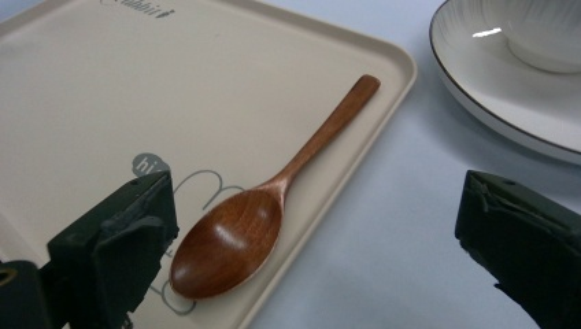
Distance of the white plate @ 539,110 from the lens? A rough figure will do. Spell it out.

nineteen centimetres

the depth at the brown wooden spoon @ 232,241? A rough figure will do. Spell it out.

fifteen centimetres

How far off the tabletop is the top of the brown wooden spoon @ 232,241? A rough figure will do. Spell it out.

two centimetres

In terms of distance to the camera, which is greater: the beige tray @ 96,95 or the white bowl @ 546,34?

the beige tray

